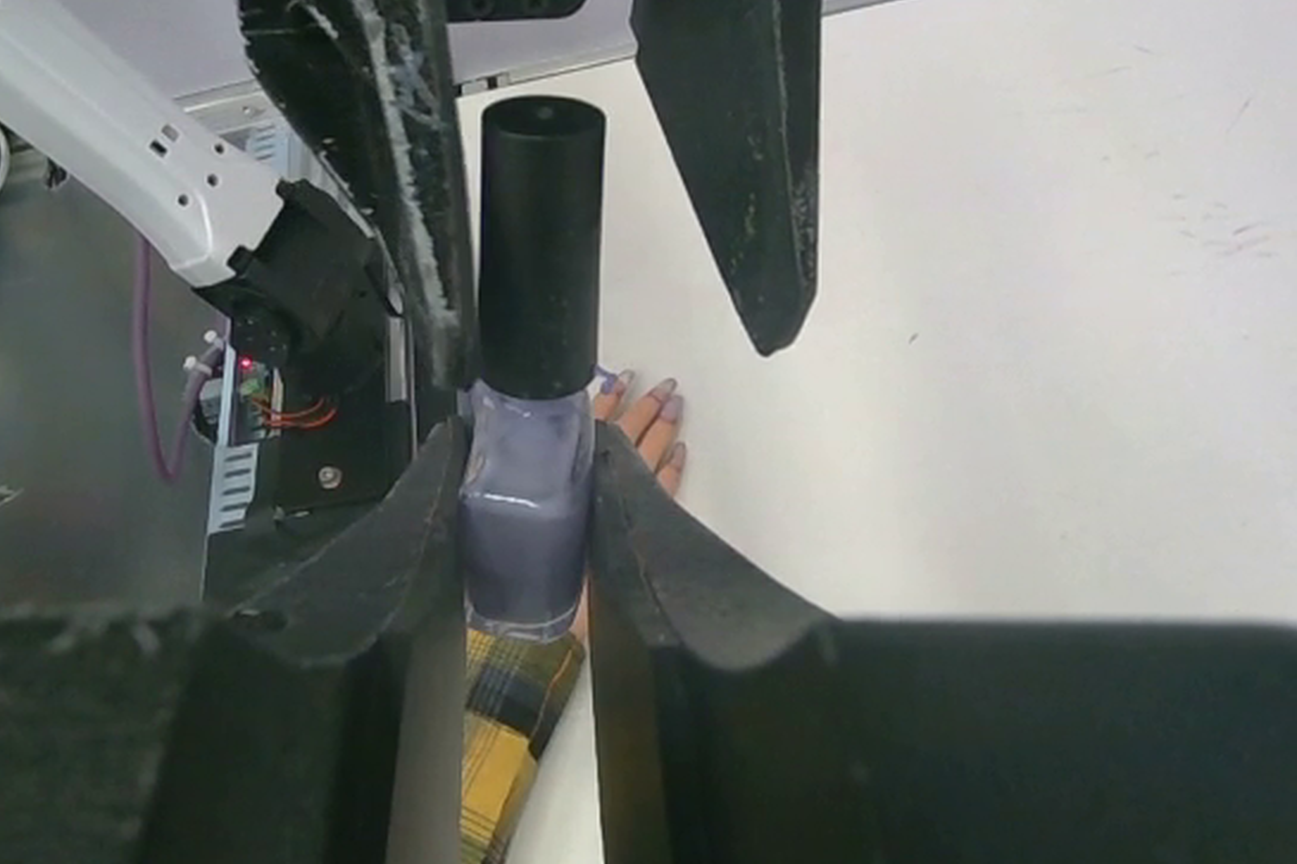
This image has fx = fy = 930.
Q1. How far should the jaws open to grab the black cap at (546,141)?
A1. 1.4 centimeters

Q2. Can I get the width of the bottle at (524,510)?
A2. 1.4 centimeters

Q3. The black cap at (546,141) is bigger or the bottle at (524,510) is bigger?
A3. The bottle

